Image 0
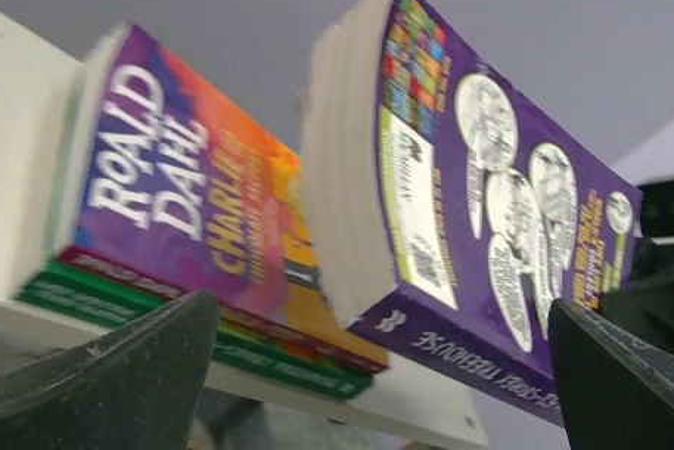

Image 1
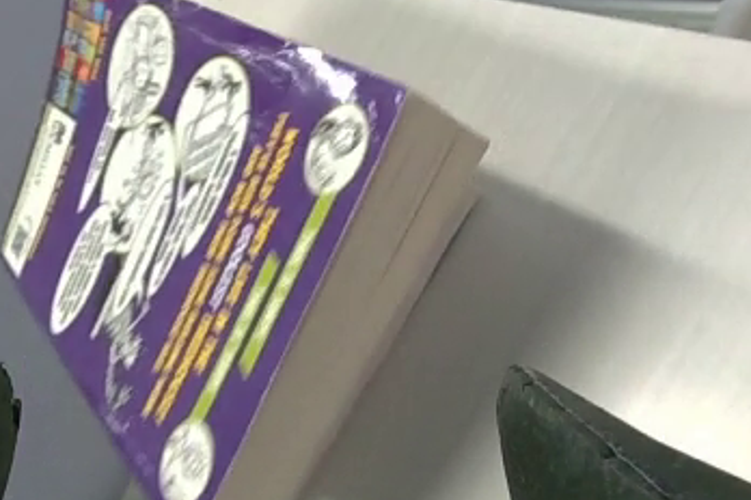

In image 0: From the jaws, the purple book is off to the right as seen in the photo.
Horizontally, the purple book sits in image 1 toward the left.
